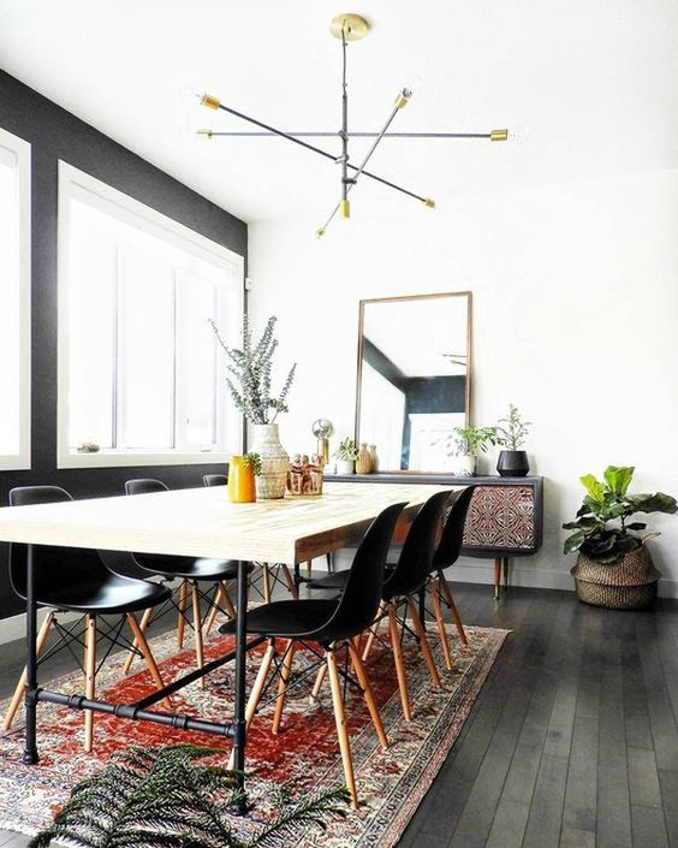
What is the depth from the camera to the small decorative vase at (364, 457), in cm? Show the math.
Edge pixels: (364, 443), (364, 474)
True span parallel to the image plane ~ 25.2 cm
Span in the image = 474 - 443 = 31 px
Focal length ~ 670 px
Depth = focal length * true span / span in the image = 670 * 25.2 / 31 = 544.6 cm
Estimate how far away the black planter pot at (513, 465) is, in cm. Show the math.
Edge pixels: (496, 465), (529, 465)
True span parallel to the image plane ~ 24.1 cm
Span in the image = 529 - 496 = 33 px
Depth = focal length * true span / span in the image = 670 * 24.1 / 33 = 489.3 cm
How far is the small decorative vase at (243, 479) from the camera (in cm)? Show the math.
Edge pixels: (240, 455), (241, 504)
True span parallel to the image plane ~ 20.0 cm
Span in the image = sqrt((241 - 240)**2 + (504 - 455)**2) = 49 px
Depth = focal length * true span / span in the image = 670 * 20.0 / 49 = 273.5 cm
